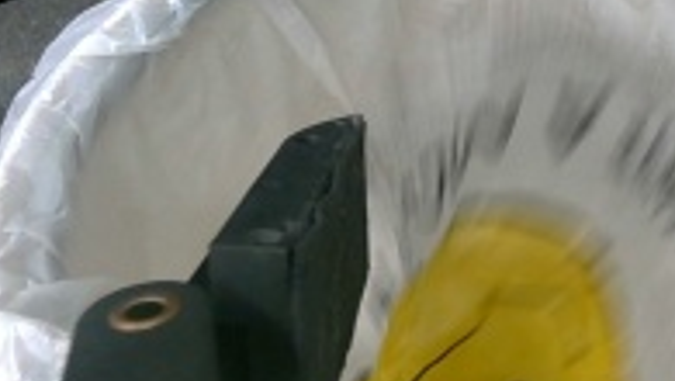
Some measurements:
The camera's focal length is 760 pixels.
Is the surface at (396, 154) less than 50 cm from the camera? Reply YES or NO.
YES

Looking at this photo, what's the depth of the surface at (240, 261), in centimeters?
7.5 cm

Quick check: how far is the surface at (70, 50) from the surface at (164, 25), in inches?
0.8 in

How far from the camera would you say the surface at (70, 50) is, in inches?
6.7 in

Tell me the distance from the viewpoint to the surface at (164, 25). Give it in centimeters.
17.5 cm

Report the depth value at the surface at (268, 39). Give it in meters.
0.202 m

